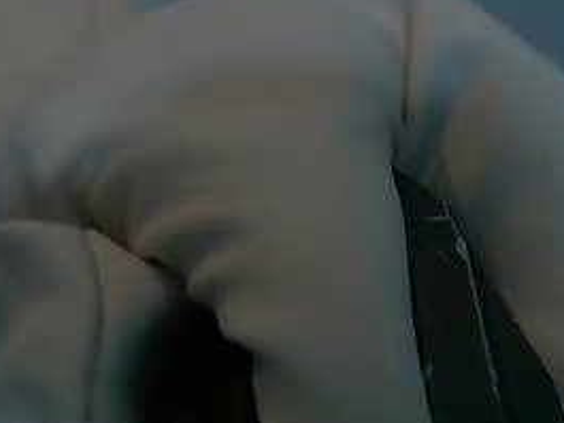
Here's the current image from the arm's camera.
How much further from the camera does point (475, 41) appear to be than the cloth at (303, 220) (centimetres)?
roughly 3.1 cm

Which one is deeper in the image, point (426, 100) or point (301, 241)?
point (426, 100)

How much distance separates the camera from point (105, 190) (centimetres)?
roughly 8.9 cm

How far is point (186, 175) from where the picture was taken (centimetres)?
roughly 8.2 cm

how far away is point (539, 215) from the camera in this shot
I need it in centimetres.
roughly 9.1 cm

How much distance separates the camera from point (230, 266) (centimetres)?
roughly 7.3 cm

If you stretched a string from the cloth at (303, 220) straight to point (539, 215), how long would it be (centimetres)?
roughly 3.0 cm

